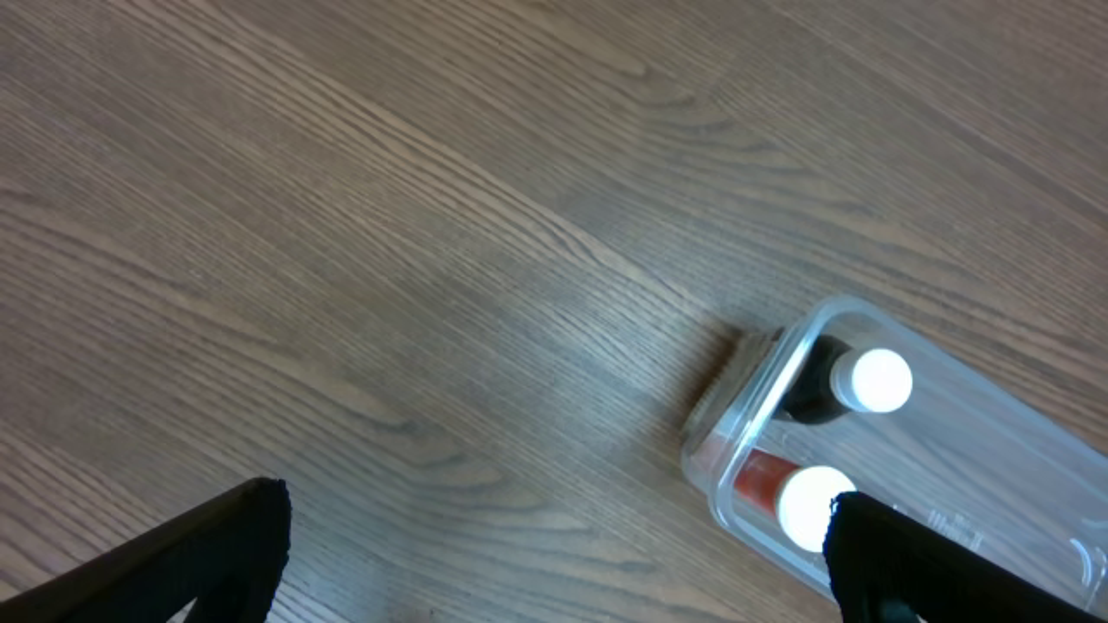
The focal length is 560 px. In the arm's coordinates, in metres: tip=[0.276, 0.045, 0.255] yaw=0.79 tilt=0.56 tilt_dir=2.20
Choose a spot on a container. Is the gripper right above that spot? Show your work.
Container: pixel (963, 459)
Where the gripper would land: (510, 406)
Offset right in the picture: about 0.308 m
Offset up in the picture: about -0.034 m
Picture right, in the arm's axes = (cos(yaw), sin(yaw)) = (cos(0.79), sin(0.79)) = (0.704, 0.710)
Picture up, in the arm's axes = (-sin(yaw), cos(yaw)) = (-0.710, 0.704)
Move = offset right * picture right + offset up * picture up = 0.308 * (0.704, 0.710) + (-0.034) * (-0.710, 0.704) = (0.241, 0.195) m
Target = tip + move = (0.276, 0.045) + (0.241, 0.195) = (0.517, 0.240) m
Length of the move = sqrt(0.241^2 + 0.195^2) = 0.310 m
Lined up (within 0.02 m)? 0.310 >= 0.02, so no
